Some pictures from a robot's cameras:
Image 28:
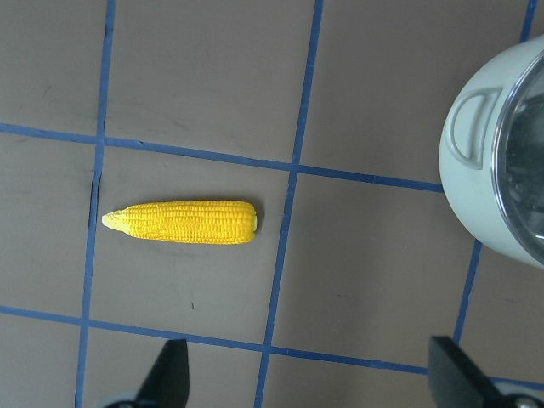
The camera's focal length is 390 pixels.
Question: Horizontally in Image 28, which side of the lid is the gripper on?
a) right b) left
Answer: b) left

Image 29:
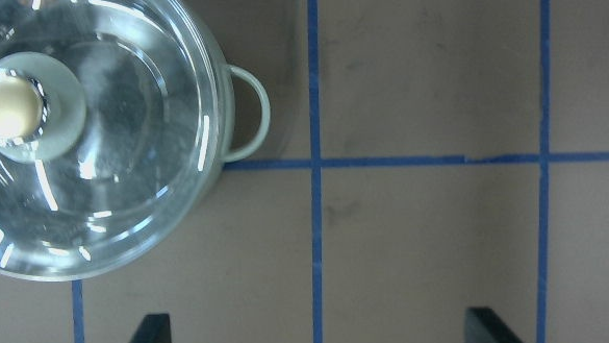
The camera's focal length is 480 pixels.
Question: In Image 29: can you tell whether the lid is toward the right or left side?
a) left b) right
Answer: a) left

